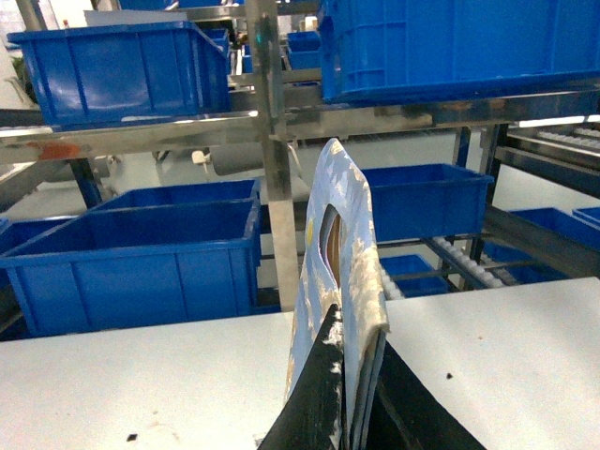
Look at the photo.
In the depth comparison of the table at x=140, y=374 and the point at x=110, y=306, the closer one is the table at x=140, y=374.
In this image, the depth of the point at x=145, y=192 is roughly 1282 millimetres.
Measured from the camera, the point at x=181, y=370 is 573 millimetres away.
